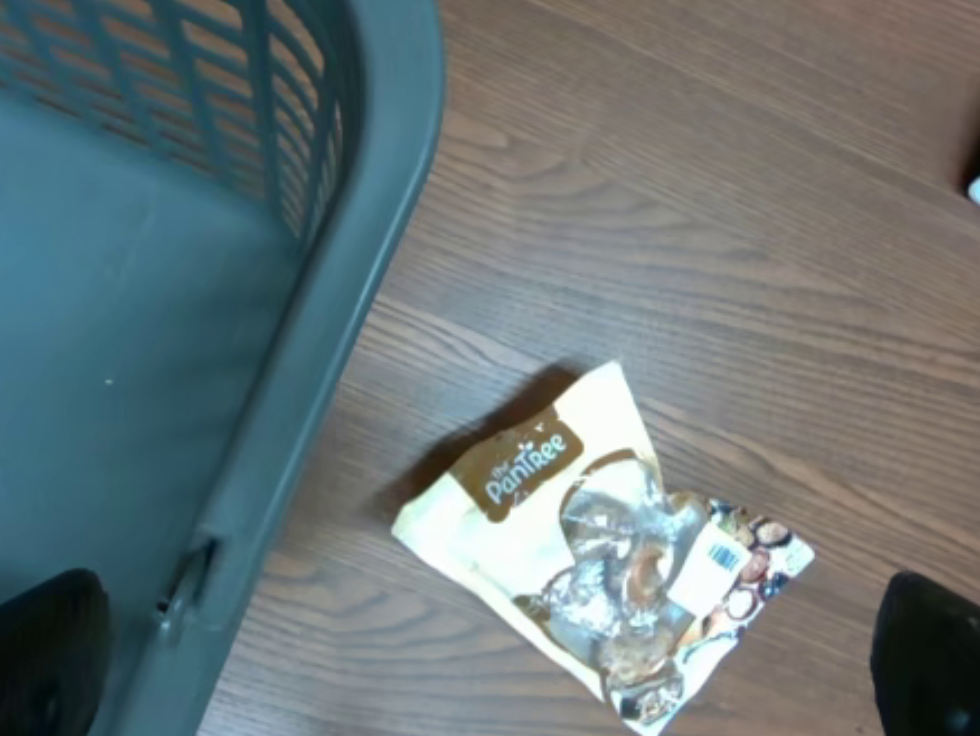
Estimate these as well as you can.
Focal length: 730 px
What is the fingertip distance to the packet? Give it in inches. 13.5 in
